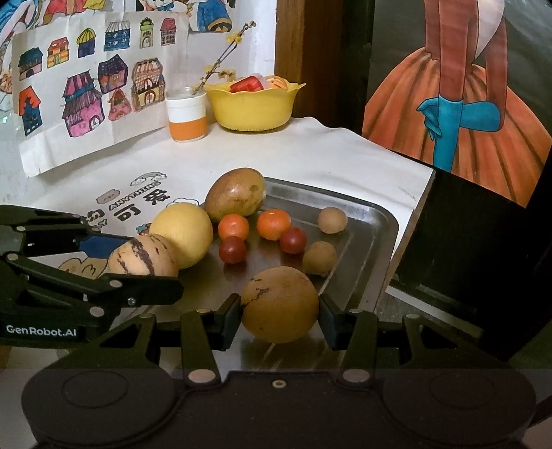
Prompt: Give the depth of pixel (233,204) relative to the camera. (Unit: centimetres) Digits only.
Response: 25.8

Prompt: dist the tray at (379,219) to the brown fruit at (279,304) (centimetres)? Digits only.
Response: 18.7

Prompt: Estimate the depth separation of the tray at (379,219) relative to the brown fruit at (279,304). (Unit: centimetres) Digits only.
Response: 14.5

